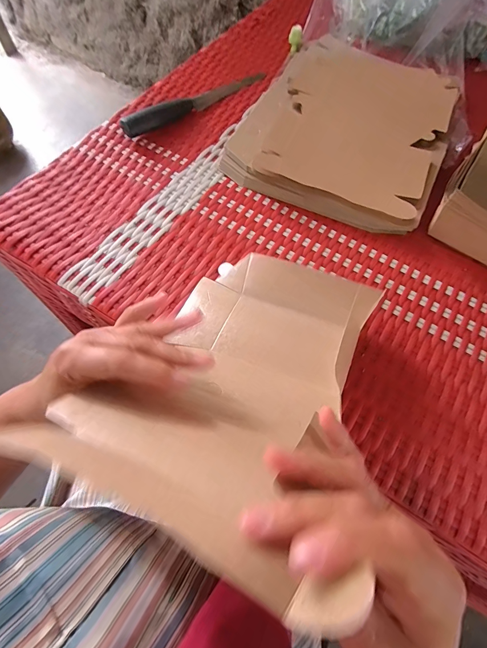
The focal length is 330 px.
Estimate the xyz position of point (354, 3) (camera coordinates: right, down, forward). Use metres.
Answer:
(0.176, -0.510, 0.520)

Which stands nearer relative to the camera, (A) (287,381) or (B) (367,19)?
(A) (287,381)

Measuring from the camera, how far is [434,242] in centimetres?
38.7

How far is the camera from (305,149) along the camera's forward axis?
16.08 inches

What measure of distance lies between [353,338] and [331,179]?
214 mm

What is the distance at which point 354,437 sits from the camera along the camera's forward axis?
0.287 meters

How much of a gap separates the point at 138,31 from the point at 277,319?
1.804 m

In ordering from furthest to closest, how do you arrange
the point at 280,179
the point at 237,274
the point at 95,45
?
1. the point at 95,45
2. the point at 280,179
3. the point at 237,274

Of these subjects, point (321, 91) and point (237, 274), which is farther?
point (321, 91)

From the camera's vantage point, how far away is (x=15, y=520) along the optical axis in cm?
22.1

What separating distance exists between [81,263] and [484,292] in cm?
43.9

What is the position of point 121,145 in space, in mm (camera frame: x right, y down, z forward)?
(-162, -239, 436)

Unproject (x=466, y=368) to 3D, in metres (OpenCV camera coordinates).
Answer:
(0.219, 0.044, 0.320)

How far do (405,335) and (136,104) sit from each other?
1.577ft

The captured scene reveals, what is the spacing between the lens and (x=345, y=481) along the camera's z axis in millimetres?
144

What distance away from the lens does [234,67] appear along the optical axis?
1.751 feet

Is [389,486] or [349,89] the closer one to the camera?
[389,486]

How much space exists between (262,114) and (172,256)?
0.250 m

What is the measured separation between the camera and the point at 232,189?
0.414 m

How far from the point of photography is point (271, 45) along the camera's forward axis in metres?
0.561

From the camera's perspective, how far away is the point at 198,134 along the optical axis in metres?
0.453

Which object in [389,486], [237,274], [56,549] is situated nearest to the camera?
[56,549]

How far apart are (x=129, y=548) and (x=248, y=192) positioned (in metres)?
0.383
